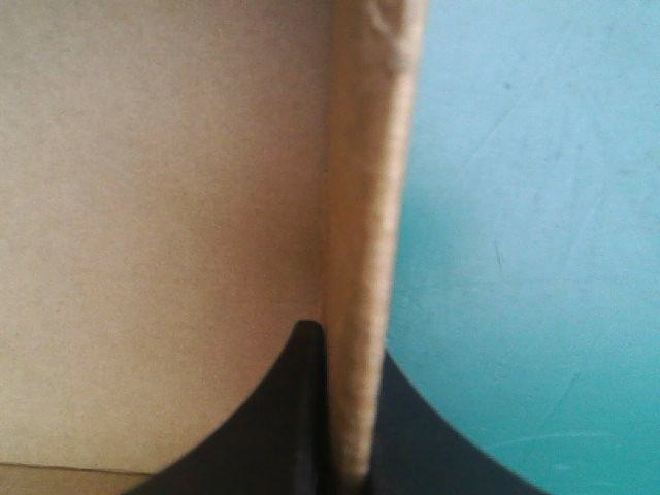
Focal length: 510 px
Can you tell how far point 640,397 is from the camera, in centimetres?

18.0

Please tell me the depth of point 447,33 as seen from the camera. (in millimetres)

153

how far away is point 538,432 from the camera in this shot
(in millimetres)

183

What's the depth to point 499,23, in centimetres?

15.2

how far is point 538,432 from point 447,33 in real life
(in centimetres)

14.0

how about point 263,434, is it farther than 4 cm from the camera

Yes

